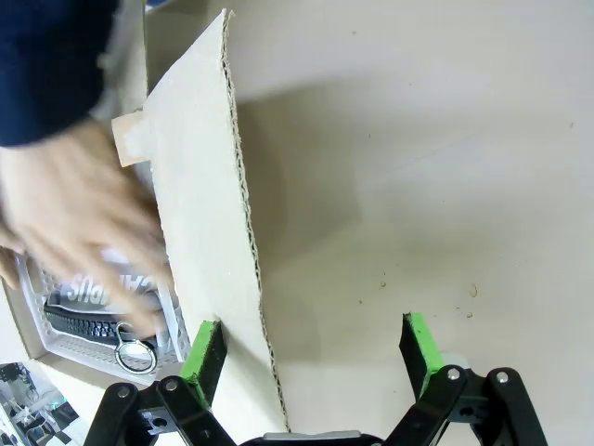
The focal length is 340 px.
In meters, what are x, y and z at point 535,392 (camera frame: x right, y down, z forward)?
(0.236, 0.161, 0.246)

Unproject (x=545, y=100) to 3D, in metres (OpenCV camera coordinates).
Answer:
(0.195, -0.103, 0.199)

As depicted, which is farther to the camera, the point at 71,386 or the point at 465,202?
the point at 71,386

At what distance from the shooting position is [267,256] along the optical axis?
0.998 ft

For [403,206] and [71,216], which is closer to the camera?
[71,216]

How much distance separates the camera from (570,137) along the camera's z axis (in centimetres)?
19.8

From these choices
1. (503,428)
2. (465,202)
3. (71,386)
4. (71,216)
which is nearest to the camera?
(503,428)

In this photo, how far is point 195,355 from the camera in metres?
0.122

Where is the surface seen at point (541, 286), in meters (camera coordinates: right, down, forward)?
(0.207, 0.047, 0.229)

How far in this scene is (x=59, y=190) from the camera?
0.610ft

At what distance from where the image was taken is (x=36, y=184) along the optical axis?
178 mm

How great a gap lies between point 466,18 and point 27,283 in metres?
0.588

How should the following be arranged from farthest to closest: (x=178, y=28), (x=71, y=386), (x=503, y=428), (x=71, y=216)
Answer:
(x=71, y=386)
(x=178, y=28)
(x=71, y=216)
(x=503, y=428)

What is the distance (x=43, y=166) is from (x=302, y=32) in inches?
8.91

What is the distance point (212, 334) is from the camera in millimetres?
144

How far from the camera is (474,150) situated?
0.750ft

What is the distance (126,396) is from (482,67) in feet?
0.962

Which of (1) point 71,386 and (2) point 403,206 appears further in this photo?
(1) point 71,386

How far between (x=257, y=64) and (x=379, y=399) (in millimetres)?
336

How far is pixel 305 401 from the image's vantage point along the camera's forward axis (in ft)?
1.078

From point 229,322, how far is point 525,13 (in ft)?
1.022

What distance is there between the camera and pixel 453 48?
0.215 meters

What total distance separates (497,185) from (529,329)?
0.133 meters
